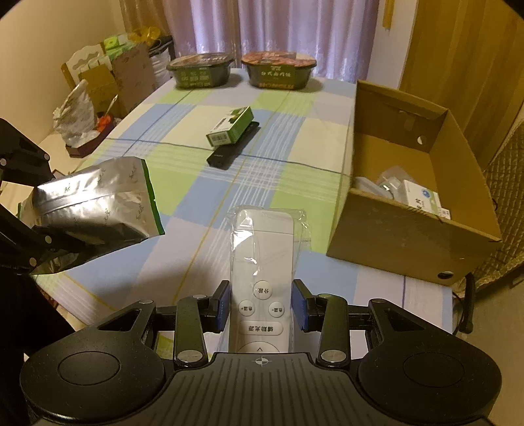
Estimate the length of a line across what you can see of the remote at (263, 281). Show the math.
Real size ≈ 3.2 cm
Opposite edges: (231, 280), (291, 282)
Size in the image = √((291 - 231)² + (282 - 280)²) = 60 px
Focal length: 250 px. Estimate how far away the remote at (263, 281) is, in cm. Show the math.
Depth = focal length · real size / size in the image = 250 · 3.2 / 60 = 13.3 cm
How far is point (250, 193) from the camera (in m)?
0.395
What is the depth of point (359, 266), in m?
0.314
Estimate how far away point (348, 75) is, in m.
1.299
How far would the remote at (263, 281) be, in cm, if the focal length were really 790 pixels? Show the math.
Depth = focal length · real size / size in the image = 790 · 3.2 / 60 = 42.1 cm
